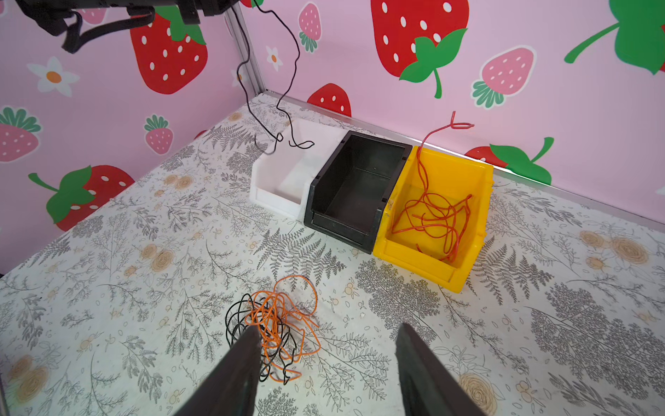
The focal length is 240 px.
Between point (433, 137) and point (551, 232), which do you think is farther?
point (433, 137)

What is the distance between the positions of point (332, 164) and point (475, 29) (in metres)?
0.294

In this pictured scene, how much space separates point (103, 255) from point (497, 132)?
30.05 inches

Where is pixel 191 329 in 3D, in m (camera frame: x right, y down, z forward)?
(-0.205, 0.165, 0.345)

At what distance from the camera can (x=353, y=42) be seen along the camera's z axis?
0.498 m

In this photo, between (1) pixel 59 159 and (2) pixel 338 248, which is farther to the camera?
(1) pixel 59 159

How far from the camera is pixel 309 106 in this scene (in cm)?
67.8

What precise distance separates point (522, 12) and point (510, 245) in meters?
0.308

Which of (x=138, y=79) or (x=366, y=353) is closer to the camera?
(x=366, y=353)

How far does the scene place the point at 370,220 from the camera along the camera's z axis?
0.416 meters

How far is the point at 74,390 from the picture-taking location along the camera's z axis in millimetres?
316

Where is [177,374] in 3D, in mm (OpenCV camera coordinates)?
(-205, 205, 315)

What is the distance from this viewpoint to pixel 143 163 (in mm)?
607

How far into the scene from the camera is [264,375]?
30.2cm

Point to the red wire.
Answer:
(431, 217)

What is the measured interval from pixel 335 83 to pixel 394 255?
1.462ft

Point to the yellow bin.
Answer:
(467, 172)

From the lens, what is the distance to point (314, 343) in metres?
0.319

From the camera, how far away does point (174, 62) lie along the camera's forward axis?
0.572m
